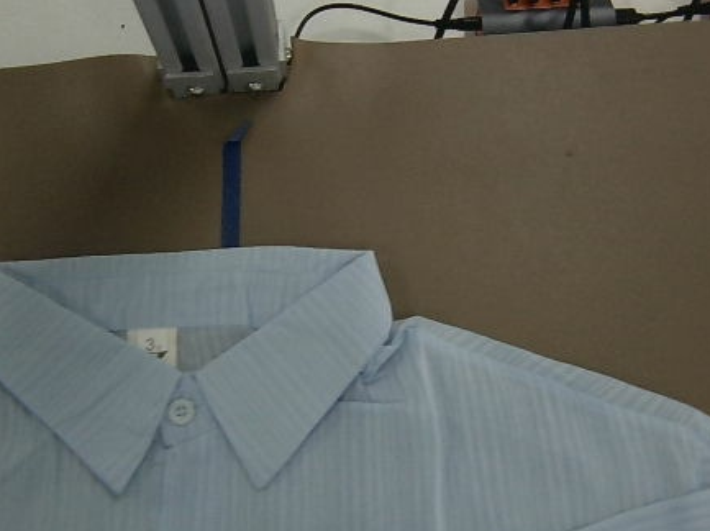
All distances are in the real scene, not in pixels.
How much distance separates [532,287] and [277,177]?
14.7 cm

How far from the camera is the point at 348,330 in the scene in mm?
375

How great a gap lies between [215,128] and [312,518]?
211mm

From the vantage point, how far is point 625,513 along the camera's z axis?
355mm

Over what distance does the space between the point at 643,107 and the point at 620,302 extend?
115 mm

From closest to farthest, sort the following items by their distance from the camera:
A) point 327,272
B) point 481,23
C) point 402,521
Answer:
point 402,521
point 327,272
point 481,23

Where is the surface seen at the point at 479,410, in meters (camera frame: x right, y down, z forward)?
(0.060, 0.070, 0.371)

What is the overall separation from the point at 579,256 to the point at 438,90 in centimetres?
12.1

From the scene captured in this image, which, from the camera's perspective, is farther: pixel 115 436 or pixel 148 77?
pixel 148 77

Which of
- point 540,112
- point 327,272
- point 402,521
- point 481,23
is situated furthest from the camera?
point 481,23

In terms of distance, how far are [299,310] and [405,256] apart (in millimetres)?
63

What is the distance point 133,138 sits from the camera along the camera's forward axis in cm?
41.9

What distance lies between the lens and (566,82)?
1.397ft

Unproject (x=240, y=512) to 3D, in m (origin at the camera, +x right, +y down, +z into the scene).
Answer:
(-0.054, 0.115, 0.360)

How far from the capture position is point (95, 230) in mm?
405

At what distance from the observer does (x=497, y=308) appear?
1.274 feet

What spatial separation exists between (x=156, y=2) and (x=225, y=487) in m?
0.23

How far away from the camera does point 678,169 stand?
409 millimetres

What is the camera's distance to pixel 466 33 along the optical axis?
21.26 inches

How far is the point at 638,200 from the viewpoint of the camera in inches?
15.90

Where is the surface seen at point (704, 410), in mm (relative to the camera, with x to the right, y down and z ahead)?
(169, 70, 371)

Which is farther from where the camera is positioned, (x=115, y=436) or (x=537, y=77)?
(x=537, y=77)

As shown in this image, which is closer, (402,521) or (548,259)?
(402,521)
